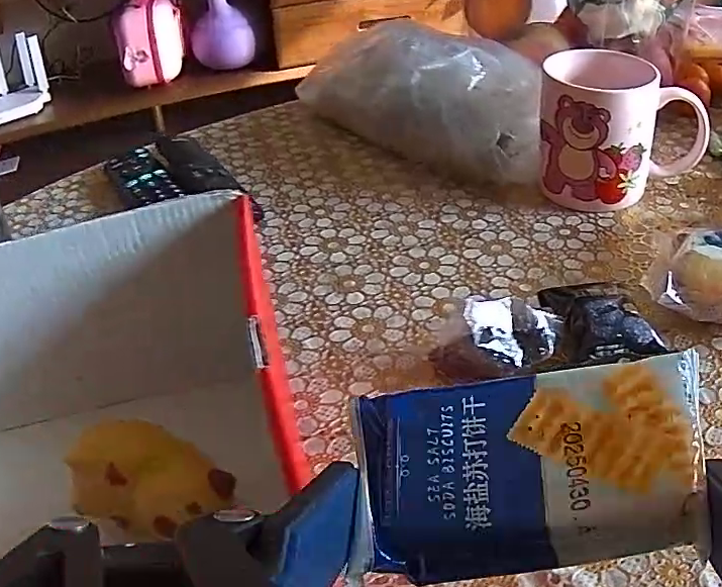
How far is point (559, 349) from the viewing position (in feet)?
1.24

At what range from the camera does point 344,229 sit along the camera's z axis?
0.52 metres

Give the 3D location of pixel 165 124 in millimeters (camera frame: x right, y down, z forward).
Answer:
(-509, -418, 1853)

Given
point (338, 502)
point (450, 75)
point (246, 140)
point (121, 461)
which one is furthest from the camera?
point (246, 140)

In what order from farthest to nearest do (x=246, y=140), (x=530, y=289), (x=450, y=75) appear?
(x=246, y=140)
(x=450, y=75)
(x=530, y=289)

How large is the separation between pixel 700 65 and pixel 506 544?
2.151ft

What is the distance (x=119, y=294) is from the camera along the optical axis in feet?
1.20

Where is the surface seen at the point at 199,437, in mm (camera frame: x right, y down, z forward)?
(-84, 72, 377)

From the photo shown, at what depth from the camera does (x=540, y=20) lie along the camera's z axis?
0.61 m

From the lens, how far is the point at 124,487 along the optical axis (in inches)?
12.02

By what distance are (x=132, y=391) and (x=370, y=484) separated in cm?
28.1

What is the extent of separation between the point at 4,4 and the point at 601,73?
1629 mm

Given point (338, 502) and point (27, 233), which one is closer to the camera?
point (338, 502)

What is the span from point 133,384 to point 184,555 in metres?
0.32

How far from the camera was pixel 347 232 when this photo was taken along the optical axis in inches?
20.43

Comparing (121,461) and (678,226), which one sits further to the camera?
(678,226)

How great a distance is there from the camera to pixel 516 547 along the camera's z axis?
0.438 ft

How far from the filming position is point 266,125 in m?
0.68

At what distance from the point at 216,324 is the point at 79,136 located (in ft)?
5.50

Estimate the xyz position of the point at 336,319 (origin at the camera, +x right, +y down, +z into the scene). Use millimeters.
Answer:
(-14, 15, 445)

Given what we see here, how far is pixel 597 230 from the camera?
0.49m

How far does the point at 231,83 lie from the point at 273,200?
1.21m

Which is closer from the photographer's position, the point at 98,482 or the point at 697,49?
the point at 98,482
